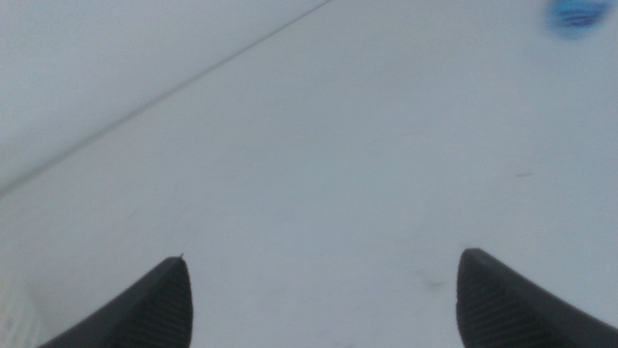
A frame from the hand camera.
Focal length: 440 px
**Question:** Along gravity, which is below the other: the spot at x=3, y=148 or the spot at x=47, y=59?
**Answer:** The spot at x=3, y=148.

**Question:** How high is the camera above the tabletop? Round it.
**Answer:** 43cm.

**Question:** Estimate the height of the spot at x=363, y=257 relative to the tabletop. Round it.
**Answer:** 0cm.

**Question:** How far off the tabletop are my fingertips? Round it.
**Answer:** 31cm.

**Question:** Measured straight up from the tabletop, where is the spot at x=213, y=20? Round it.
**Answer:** 8cm.

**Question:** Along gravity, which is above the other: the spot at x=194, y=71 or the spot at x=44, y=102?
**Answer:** The spot at x=44, y=102.

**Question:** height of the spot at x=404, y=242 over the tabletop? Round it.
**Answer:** 0cm.

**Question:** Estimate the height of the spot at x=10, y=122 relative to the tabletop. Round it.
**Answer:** 9cm.

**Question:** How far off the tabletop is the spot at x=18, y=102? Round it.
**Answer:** 10cm.

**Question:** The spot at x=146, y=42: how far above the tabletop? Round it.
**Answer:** 9cm.

